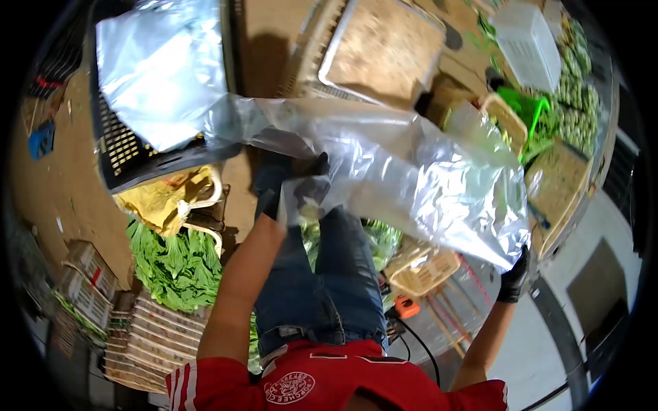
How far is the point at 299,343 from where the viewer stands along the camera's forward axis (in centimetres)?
33.5

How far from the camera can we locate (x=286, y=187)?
34.1cm

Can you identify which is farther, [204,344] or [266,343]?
[266,343]

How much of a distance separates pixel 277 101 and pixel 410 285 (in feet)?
5.671

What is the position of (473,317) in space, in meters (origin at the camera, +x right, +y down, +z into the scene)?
(1.606, 1.221, 1.635)

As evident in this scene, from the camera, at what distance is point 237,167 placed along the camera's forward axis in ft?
3.369

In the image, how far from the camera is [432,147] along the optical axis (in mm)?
291

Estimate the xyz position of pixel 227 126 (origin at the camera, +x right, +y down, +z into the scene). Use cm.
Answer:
(-17.8, -14.2, 32.9)

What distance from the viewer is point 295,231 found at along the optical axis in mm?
637

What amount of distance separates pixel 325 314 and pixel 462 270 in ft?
7.062

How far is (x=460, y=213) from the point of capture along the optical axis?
32.5 centimetres

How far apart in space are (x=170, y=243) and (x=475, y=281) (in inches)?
99.66

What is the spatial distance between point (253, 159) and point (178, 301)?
86.7 centimetres

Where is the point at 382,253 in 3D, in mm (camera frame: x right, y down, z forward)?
(337, 289, 1210)

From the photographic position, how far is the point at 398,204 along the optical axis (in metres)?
0.369

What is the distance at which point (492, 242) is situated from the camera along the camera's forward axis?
323 mm

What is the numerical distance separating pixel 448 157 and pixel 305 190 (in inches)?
9.45

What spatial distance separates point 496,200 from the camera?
29.9cm

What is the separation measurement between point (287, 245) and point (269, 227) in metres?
0.233
